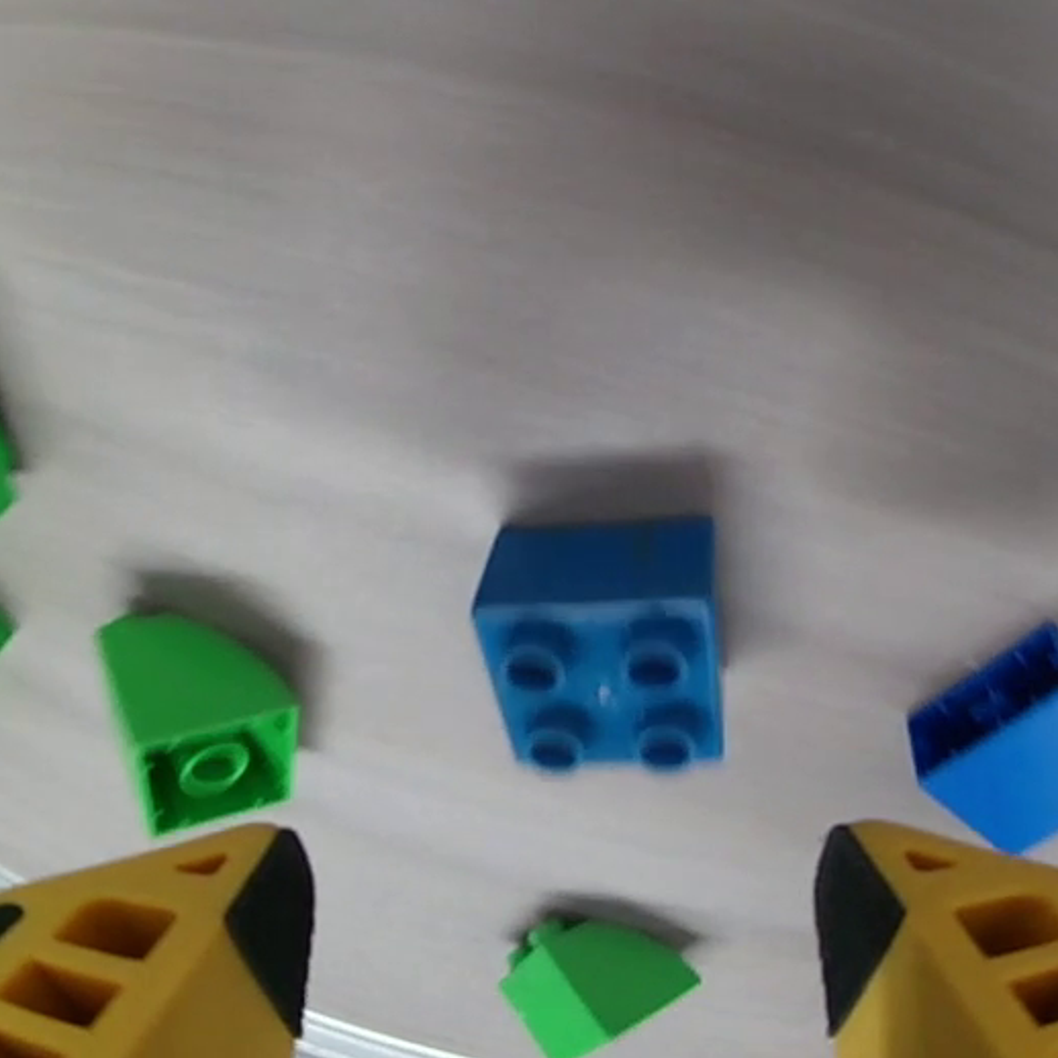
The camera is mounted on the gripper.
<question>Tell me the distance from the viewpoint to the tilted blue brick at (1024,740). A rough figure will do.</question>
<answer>The depth at the tilted blue brick at (1024,740) is 11 centimeters.</answer>
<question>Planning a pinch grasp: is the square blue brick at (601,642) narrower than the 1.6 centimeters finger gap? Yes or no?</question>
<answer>no</answer>
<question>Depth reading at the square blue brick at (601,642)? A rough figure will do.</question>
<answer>Looking through the camera, the square blue brick at (601,642) is about 11 centimeters away.</answer>
